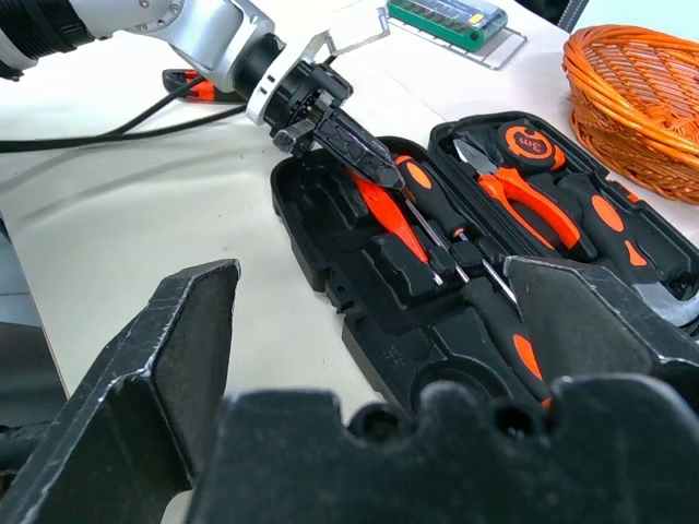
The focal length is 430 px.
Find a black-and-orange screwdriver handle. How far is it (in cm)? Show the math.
Location: (603, 223)
Edge pixels: (570, 174), (643, 283)
Size in the image = √((643 - 570)² + (283 - 174)²) = 131 px
Real size ≈ 10.3 cm
Distance = focal length × real size / size in the image = 430 × 10.3 / 131 = 33.8 cm
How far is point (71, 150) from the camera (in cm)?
32.1
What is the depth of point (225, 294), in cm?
9.1
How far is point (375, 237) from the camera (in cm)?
29.2
